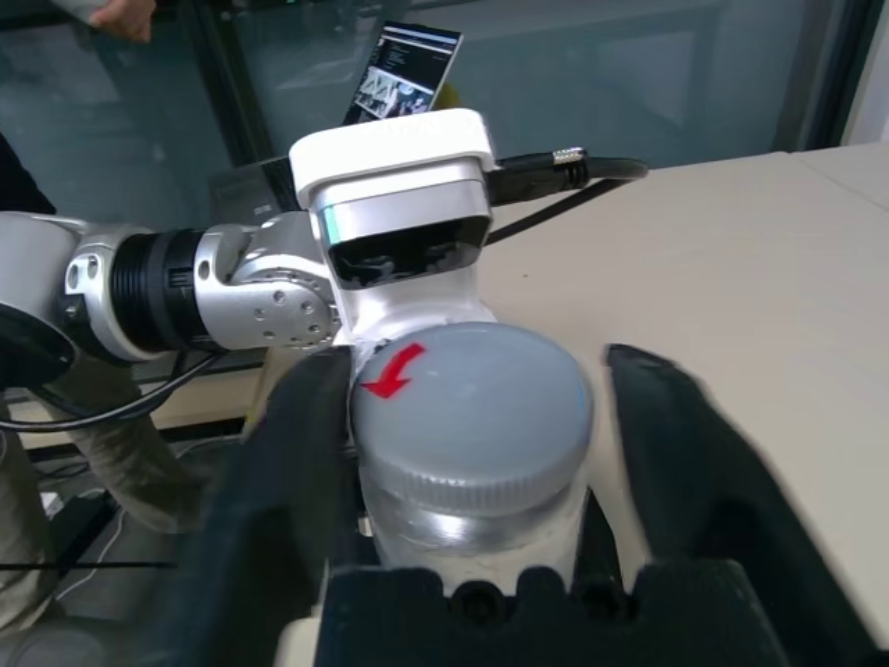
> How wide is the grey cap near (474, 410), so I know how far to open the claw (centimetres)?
Around 4.8 cm, I'd say.
